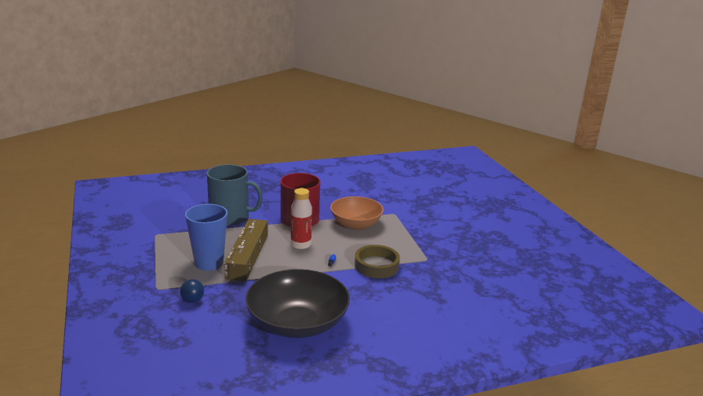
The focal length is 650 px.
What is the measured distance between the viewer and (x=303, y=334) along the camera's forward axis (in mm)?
1070

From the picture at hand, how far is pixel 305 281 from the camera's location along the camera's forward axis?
48.02 inches

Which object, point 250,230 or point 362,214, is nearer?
point 250,230

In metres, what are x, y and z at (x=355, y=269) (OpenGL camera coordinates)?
(0.009, -0.144, -1.322)

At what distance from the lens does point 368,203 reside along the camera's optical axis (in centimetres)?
152.5

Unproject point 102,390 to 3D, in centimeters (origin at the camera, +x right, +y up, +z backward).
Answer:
(-37.5, -28.9, -98.3)

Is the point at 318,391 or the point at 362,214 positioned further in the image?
the point at 362,214

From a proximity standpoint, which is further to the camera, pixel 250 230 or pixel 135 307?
pixel 250 230

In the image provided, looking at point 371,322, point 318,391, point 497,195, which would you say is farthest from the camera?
point 497,195

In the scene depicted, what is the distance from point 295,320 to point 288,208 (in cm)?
35.6

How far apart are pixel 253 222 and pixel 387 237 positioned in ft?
0.977

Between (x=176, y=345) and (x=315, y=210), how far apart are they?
0.486 metres

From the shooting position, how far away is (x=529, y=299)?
1.256 m

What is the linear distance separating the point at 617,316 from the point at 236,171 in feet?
2.819

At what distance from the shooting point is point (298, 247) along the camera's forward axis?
138.2 centimetres

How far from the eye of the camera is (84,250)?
134.1 centimetres

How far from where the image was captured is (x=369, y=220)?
1434mm

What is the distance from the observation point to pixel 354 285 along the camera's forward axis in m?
1.271

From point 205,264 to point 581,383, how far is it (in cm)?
137.9

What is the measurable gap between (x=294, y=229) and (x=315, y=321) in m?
0.268

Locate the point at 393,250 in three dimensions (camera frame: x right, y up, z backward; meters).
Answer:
(0.087, -0.108, -1.350)

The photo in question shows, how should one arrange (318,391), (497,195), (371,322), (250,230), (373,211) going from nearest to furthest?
(318,391)
(371,322)
(250,230)
(373,211)
(497,195)

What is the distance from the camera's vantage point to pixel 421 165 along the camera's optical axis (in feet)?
6.021
